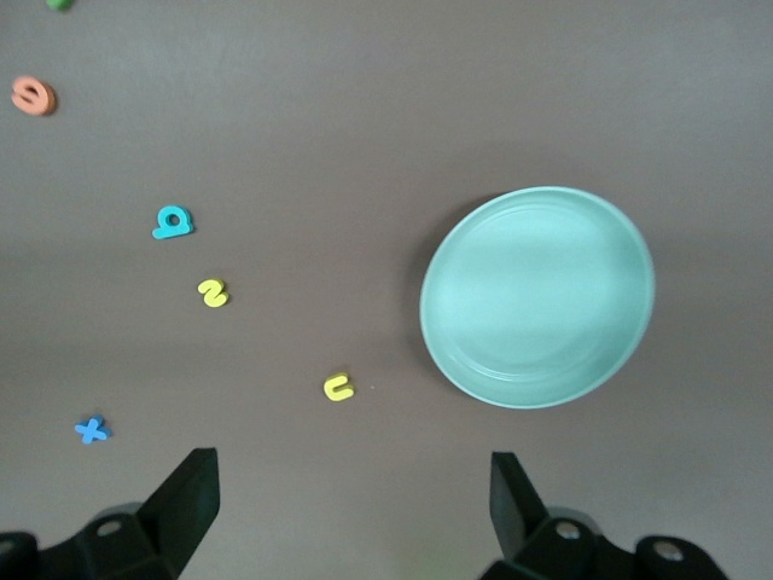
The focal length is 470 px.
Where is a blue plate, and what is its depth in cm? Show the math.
Position in the image: (538, 290)
Opposite edges: (422, 297), (652, 297)
Size in pixels = 652 - 422 = 230 px
Physical size ≈ 19.6 cm
Depth = focal length * physical size / size in pixels = 470 * 19.6 / 230 = 40.1 cm
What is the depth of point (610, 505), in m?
0.49
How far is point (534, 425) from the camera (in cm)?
45.8
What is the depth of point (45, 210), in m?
0.39
